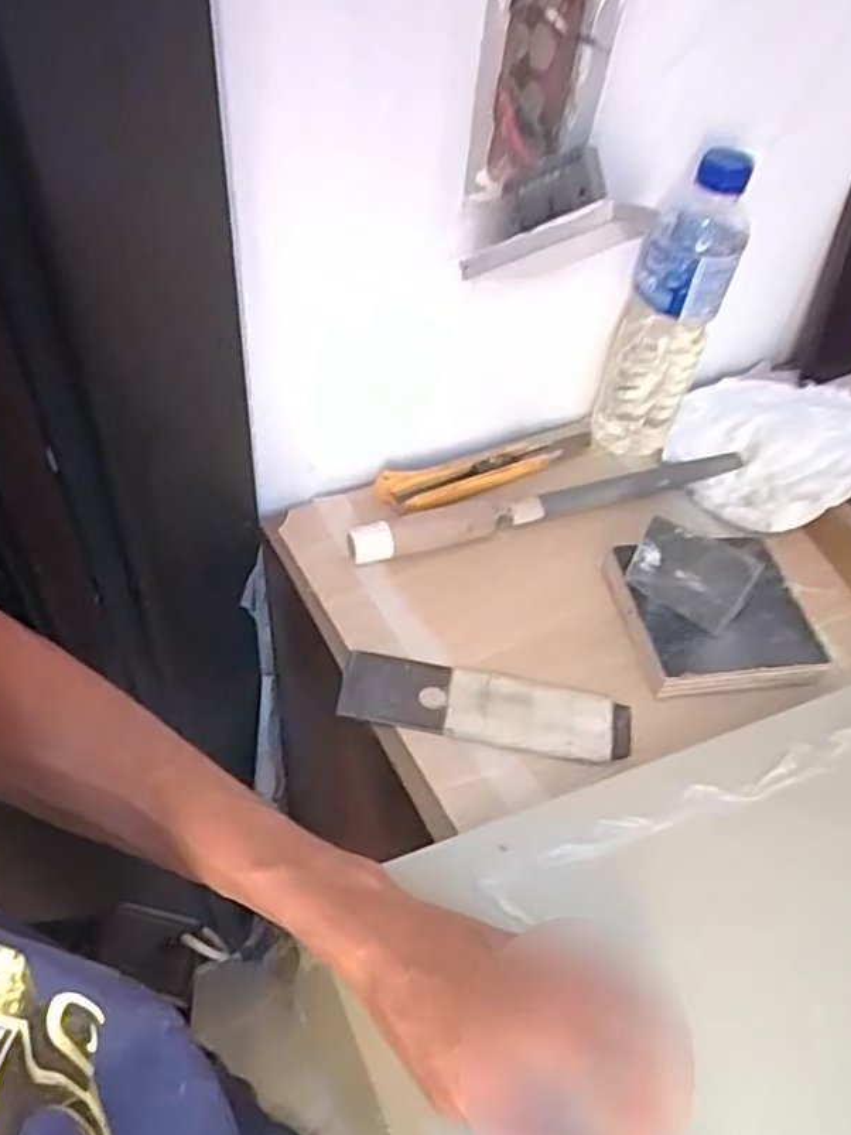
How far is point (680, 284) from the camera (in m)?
0.580
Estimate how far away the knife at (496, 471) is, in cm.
65.0
